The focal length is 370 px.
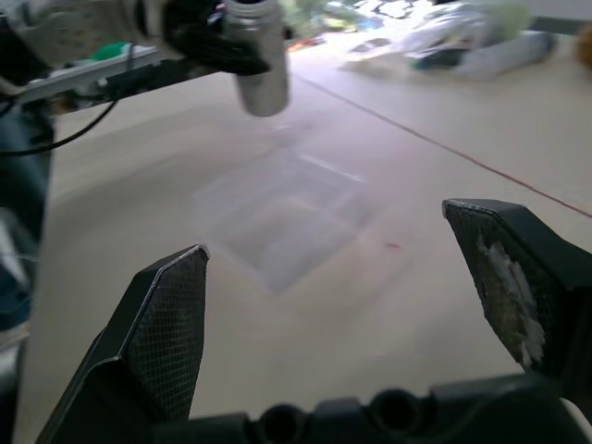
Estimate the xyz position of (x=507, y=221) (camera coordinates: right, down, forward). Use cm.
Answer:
(4.4, 0.0, 7.3)

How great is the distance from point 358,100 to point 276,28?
0.769ft

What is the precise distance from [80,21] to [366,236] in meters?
0.289

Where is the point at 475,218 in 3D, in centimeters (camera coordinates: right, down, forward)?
(4.3, -0.1, 8.4)

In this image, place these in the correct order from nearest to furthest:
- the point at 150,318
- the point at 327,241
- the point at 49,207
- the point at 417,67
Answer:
the point at 150,318
the point at 327,241
the point at 49,207
the point at 417,67

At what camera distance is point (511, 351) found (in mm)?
71

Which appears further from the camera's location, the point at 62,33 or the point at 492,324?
the point at 62,33

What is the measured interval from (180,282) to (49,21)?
0.318 m

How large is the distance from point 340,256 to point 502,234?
0.653 feet

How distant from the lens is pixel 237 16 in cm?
28.1

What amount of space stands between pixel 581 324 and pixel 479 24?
632 millimetres

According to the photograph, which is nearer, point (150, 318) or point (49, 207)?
point (150, 318)

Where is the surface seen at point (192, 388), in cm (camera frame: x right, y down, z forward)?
(-2.1, 3.6, 7.8)

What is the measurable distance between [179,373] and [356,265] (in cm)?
20.1

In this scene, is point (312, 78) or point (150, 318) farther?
point (312, 78)

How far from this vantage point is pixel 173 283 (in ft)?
0.264

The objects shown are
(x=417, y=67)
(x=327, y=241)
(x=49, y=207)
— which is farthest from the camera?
(x=417, y=67)

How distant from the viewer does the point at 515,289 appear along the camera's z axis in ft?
0.226

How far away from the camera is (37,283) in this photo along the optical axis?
1.002 ft

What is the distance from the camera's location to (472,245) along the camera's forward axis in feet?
0.285

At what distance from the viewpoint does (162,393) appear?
0.219 feet

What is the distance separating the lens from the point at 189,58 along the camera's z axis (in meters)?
0.297

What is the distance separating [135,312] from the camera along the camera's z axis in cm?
6.7
